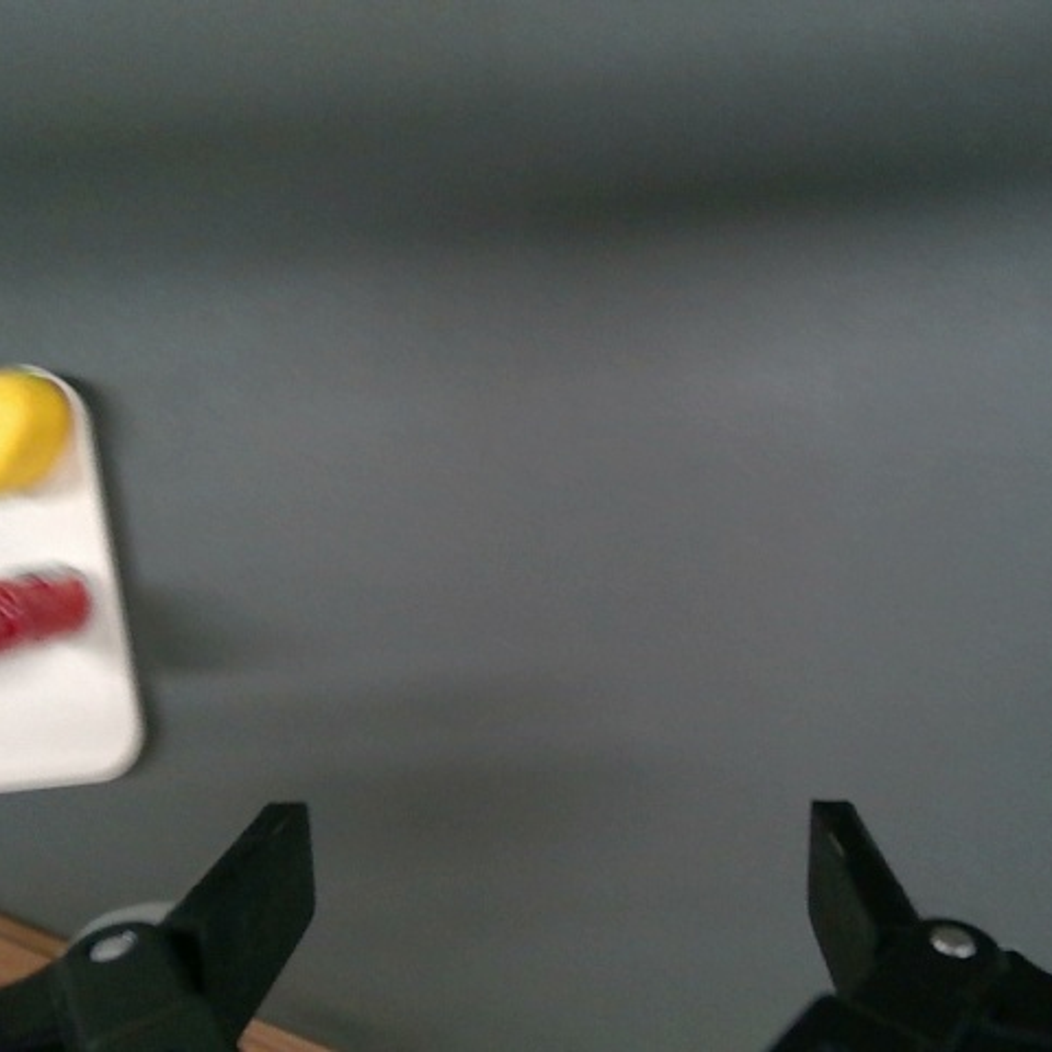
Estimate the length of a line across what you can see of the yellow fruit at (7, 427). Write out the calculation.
Physical span ≈ 7.4 cm
Edge pixels: (7, 371), (7, 492)
Apparent span = 492 − 371 = 121 px
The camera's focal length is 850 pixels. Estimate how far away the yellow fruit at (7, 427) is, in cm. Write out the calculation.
Depth = focal length × physical span ÷ apparent span = 850 × 7.4 ÷ 121 = 52.0 cm
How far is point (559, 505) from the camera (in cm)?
53.5
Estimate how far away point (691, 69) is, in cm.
51.3
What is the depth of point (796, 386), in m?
0.523
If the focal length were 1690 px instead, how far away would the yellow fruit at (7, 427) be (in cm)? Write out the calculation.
Depth = focal length × physical span ÷ apparent span = 1690 × 7.4 ÷ 121 = 103.4 cm
